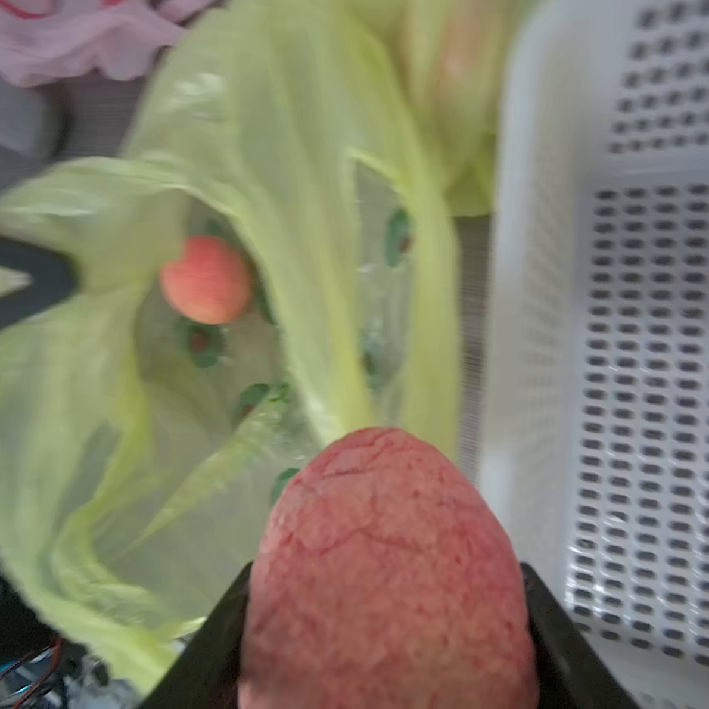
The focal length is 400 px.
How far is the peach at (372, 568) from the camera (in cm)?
7.5
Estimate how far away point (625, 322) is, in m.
0.238
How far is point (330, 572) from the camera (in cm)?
6.7
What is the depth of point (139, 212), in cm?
17.1
